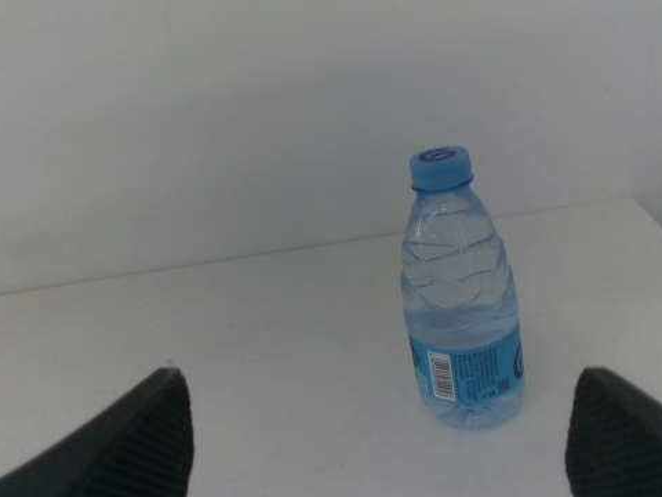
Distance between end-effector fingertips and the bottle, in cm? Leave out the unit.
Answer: 21.7
